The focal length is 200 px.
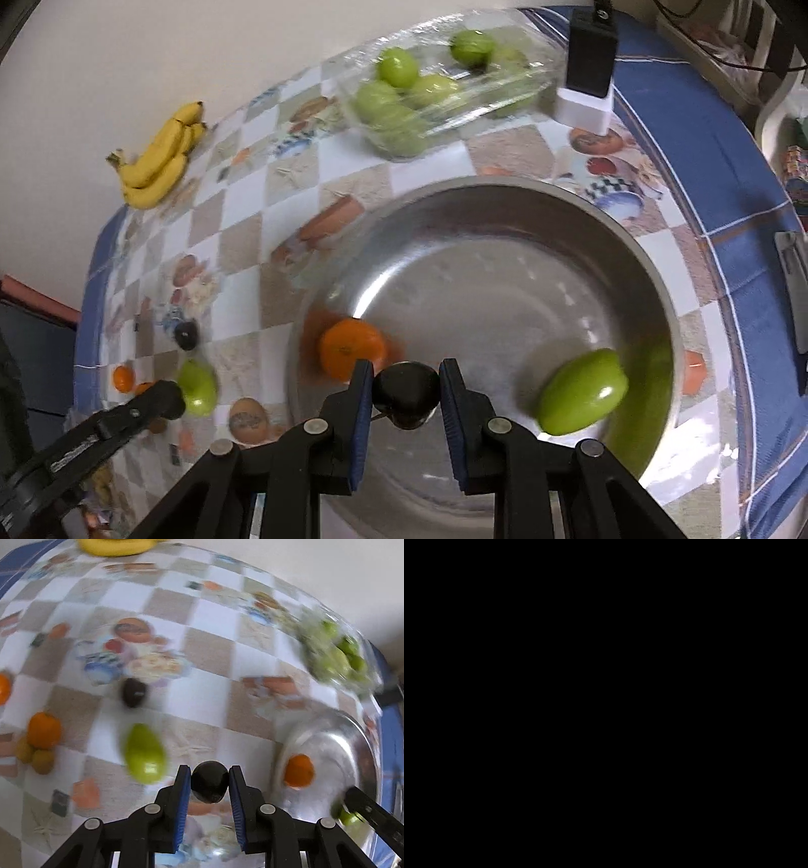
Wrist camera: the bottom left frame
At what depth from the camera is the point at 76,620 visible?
0.21m

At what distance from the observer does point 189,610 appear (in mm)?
260

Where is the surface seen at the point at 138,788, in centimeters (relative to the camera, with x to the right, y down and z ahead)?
(-6.1, 7.9, 17.1)

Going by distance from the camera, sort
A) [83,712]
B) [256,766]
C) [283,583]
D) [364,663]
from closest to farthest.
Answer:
1. [83,712]
2. [256,766]
3. [364,663]
4. [283,583]

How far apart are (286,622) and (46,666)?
368 mm

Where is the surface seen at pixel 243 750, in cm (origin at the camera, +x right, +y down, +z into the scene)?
(4.5, 5.1, 21.1)

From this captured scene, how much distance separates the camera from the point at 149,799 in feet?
0.56

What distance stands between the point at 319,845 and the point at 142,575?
0.37 metres

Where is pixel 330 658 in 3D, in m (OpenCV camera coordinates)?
(0.197, -0.073, 0.259)

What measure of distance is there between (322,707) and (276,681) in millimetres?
91

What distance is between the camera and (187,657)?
0.23 metres

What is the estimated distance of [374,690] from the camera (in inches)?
11.23

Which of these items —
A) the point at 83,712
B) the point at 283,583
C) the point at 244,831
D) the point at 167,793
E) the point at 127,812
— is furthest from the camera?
the point at 283,583

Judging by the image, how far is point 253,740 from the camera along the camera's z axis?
218 mm

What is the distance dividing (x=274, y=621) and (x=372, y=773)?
30.4 cm

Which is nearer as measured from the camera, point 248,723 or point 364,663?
point 248,723

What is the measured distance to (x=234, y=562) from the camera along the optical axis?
0.34 m

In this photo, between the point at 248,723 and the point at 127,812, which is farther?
the point at 248,723

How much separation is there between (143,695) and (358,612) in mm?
562

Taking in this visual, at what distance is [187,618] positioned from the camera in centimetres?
25.4

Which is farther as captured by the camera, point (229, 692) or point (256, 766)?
point (229, 692)

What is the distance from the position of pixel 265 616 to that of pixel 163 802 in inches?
12.30

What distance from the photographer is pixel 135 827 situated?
0.06 m
